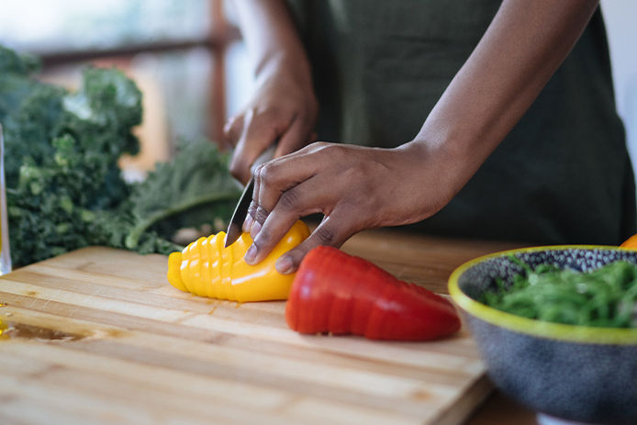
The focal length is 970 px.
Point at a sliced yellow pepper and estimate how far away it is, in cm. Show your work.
Location: (232, 268)
Opposite edges: (168, 274), (307, 235)
Size in pixels = √((307 − 168)² + (274 − 235)²) = 144 px
Physical size ≈ 10.8 cm
Distance = focal length × physical size / size in pixels = 970 × 10.8 / 144 = 72.8 cm
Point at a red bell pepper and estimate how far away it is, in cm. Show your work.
Location: (363, 301)
Opposite edges: (293, 285), (460, 325)
Size in pixels = √((460 − 293)² + (325 − 285)²) = 172 px
Physical size ≈ 11.6 cm
Distance = focal length × physical size / size in pixels = 970 × 11.6 / 172 = 65.4 cm
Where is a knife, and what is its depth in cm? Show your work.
Location: (246, 199)
Opposite edges: (226, 247), (271, 145)
Size in pixels = √((271 − 226)² + (247 − 145)²) = 111 px
Physical size ≈ 8.6 cm
Distance = focal length × physical size / size in pixels = 970 × 8.6 / 111 = 75.2 cm
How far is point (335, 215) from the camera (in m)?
0.701
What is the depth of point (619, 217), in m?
0.961
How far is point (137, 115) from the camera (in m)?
0.959
